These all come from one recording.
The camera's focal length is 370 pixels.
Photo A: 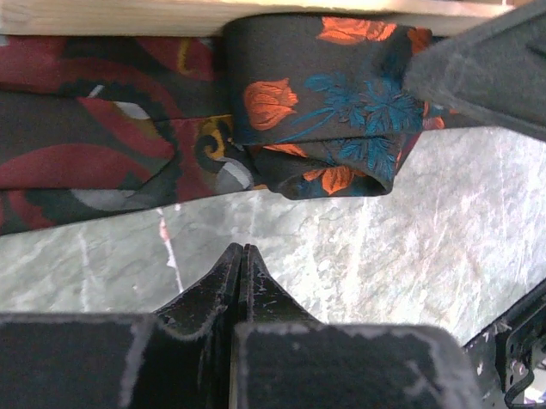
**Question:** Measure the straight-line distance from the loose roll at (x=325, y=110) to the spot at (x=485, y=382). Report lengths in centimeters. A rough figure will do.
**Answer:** 35 cm

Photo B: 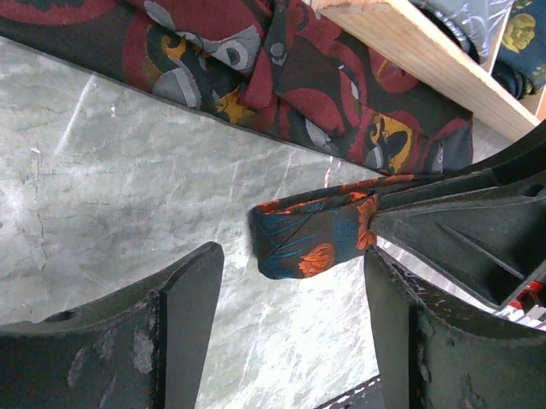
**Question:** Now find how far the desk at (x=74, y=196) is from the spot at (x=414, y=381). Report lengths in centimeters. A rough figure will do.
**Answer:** 13 cm

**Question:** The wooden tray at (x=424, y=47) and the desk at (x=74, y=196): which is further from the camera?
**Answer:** the wooden tray

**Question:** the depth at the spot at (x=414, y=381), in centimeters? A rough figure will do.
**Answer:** 8 cm

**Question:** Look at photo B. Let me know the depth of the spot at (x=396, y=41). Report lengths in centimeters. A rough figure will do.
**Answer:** 19 cm

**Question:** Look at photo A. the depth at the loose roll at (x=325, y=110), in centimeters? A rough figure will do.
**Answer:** 13 cm

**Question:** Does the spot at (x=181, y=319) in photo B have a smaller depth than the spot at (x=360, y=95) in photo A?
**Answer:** yep

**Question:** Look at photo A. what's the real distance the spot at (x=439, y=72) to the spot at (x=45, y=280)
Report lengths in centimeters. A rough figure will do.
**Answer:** 16 cm

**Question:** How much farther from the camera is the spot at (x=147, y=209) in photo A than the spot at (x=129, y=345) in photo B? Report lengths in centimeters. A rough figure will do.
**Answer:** 8 cm

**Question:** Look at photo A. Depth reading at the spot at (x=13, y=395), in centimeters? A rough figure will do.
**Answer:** 3 cm

